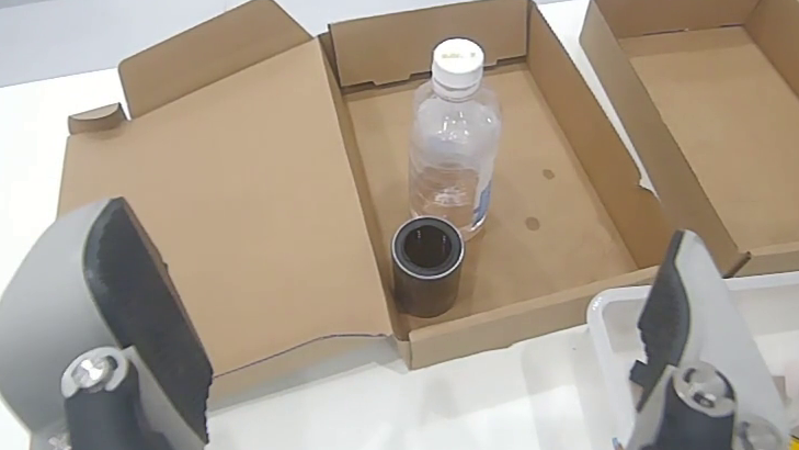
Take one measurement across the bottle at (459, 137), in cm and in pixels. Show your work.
Actual span: about 5.8 cm
Edge pixels: (412, 133), (498, 141)
Apparent span = sqrt((498 - 412)^2 + (141 - 133)^2) = 86 px
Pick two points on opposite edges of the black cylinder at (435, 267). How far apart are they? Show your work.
Actual span: about 4.6 cm
Edge pixels: (392, 267), (460, 267)
Apparent span = 460 - 392 = 68 px
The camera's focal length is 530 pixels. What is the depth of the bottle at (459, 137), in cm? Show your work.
Depth = focal length * actual span / apparent span = 530 * 5.8 / 86 = 35.7 cm
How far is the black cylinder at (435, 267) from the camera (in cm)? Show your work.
Depth = focal length * actual span / apparent span = 530 * 4.6 / 68 = 35.9 cm
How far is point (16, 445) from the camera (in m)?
0.363
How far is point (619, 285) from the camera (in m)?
0.353
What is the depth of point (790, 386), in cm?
37.7
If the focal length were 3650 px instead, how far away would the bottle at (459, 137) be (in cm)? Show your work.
Depth = focal length * actual span / apparent span = 3650 * 5.8 / 86 = 246.2 cm
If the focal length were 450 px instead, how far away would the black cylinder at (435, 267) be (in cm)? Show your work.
Depth = focal length * actual span / apparent span = 450 * 4.6 / 68 = 30.4 cm
